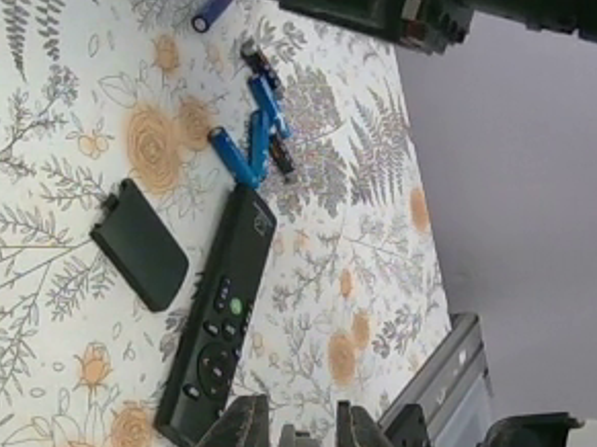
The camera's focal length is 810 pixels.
Tell me the distance from the viewpoint to the surface at column 259, row 197. Measure in millimetres.

465 mm

Tell me the distance from the viewpoint to the surface at column 87, row 115. Measure in millimetres.

374 mm

Tell me the distance from the viewpoint to the surface at column 122, row 109. Measure in millimetres.

395 mm

Tell me the distance from the viewpoint to the surface at column 251, row 167. Measure in millimetres.

481 mm

